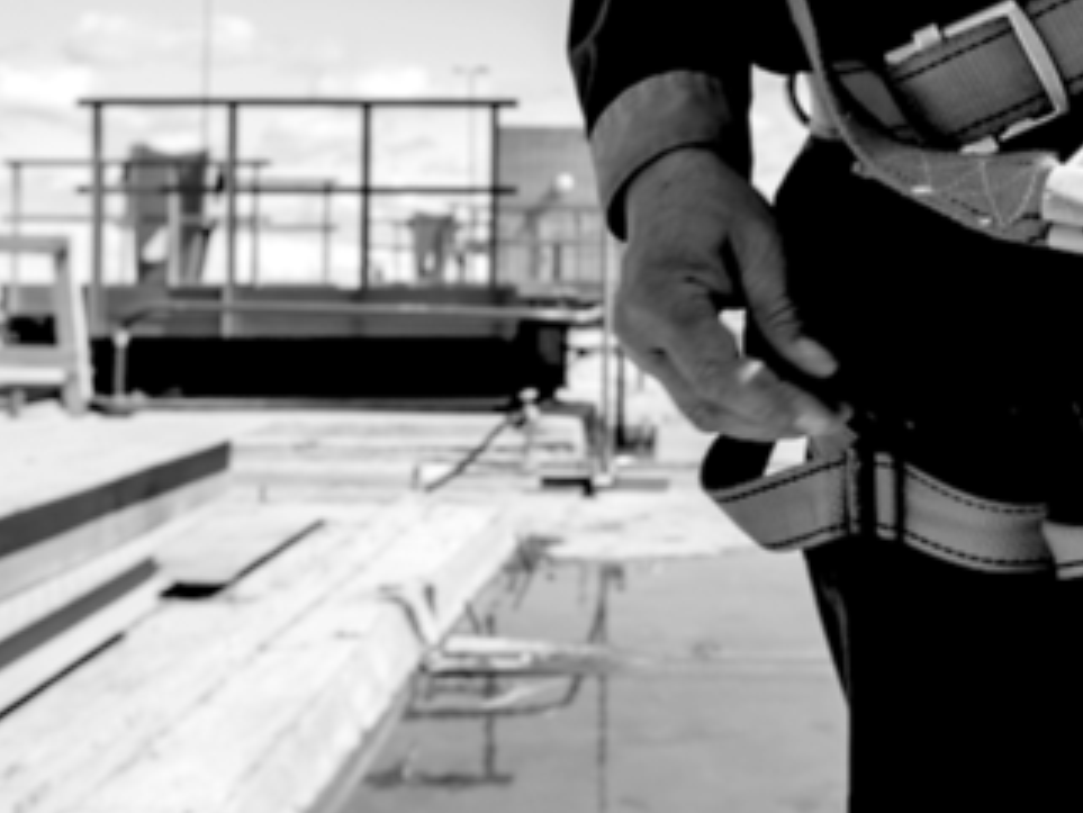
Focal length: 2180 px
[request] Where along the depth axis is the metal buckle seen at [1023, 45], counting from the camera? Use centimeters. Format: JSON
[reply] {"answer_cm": 111.8}
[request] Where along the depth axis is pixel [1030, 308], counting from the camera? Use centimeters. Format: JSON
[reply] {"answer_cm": 113.7}
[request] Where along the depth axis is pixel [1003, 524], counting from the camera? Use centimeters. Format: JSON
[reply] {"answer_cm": 114.6}
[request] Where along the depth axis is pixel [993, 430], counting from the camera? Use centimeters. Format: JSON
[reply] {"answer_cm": 115.3}
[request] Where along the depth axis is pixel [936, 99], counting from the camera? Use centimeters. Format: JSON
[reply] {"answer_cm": 115.0}
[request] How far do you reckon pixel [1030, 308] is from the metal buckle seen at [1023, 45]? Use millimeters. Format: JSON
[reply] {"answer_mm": 136}
